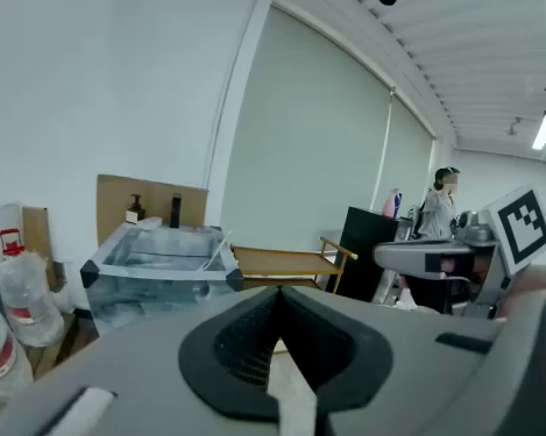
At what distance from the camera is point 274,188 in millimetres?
1346

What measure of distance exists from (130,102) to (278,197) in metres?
1.155

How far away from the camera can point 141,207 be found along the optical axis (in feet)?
2.508

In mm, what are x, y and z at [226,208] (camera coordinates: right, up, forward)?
(-330, 63, 1224)

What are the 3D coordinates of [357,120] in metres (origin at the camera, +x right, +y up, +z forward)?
(0.882, 0.997, 1.538)

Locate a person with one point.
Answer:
(437, 211)

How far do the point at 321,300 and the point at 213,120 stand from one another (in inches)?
40.89

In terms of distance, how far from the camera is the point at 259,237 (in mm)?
1414

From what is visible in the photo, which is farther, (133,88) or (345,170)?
(345,170)

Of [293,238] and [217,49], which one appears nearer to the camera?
[217,49]

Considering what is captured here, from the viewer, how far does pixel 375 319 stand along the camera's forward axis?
6.5 centimetres

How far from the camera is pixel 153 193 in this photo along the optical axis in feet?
2.681

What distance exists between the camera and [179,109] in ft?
2.530

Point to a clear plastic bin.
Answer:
(158,261)

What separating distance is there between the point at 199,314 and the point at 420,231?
234.7 centimetres

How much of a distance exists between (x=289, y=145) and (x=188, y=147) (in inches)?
29.82

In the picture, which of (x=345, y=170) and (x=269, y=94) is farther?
(x=345, y=170)

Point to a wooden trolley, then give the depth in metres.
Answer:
[278, 255], 1.150 metres

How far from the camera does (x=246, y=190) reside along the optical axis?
1247mm

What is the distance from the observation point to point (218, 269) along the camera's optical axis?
2.198 ft
